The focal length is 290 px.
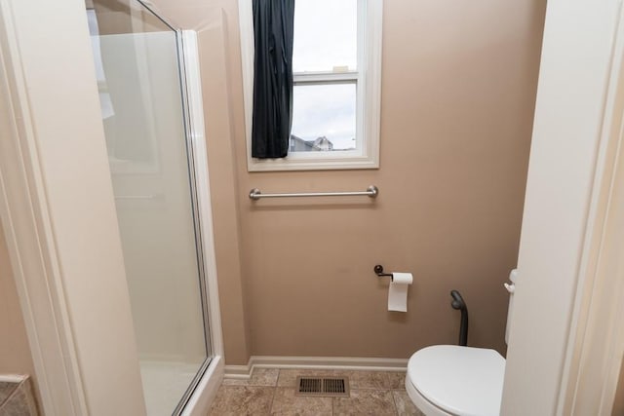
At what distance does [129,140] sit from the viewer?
48.6 inches

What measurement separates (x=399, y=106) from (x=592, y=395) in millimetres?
1259

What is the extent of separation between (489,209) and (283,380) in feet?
4.75

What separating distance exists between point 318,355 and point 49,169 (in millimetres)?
1612

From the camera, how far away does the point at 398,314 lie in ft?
5.41

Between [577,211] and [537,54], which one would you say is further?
[537,54]

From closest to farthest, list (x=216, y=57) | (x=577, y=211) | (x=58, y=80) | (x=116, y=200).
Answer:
1. (x=577, y=211)
2. (x=58, y=80)
3. (x=116, y=200)
4. (x=216, y=57)

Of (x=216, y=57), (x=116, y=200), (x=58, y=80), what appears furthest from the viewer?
(x=216, y=57)

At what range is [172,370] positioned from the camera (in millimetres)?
1414

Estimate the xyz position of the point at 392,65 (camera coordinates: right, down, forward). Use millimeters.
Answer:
(383, -677, 1403)

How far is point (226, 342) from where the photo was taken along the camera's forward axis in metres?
1.67

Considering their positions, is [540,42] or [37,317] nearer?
[37,317]

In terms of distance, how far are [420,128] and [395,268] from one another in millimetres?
740

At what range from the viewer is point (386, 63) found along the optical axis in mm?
1402

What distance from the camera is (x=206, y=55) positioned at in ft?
4.54

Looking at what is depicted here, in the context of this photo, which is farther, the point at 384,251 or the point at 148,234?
the point at 384,251

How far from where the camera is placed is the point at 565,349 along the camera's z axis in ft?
1.54

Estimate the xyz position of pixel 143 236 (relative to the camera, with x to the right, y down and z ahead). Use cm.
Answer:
(-74, 12, 130)

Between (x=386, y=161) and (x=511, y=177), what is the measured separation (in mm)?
619

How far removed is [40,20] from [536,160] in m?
0.90

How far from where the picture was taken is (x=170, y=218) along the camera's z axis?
4.66 feet

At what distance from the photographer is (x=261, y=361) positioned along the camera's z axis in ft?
5.78

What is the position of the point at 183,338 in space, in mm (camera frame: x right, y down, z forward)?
(-658, 671, 1515)
